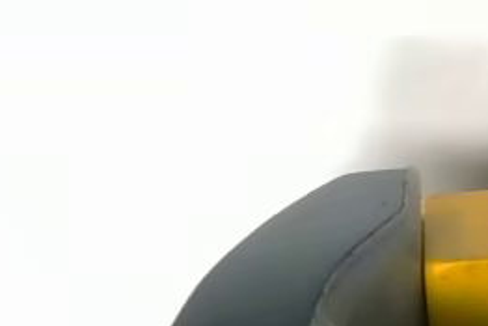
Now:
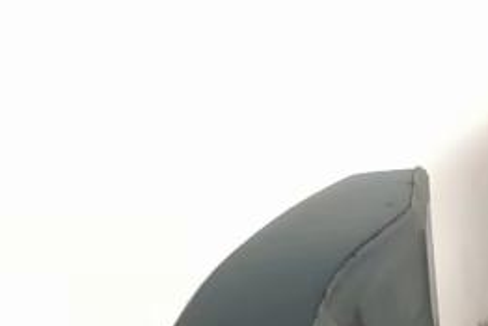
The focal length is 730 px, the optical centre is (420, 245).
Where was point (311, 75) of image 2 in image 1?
out of view
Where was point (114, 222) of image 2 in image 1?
out of view
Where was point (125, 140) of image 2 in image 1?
out of view
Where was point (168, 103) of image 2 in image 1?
out of view
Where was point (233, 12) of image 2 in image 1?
out of view
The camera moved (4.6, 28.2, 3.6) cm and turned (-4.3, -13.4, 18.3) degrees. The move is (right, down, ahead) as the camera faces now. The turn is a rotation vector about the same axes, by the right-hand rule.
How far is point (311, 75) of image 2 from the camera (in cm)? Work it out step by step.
Same point in image 1: out of view, so can't triangulate
Depth ≈ 28.2 cm
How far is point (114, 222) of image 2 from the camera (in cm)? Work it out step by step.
Same point in image 1: out of view, so can't triangulate
Depth ≈ 30.7 cm
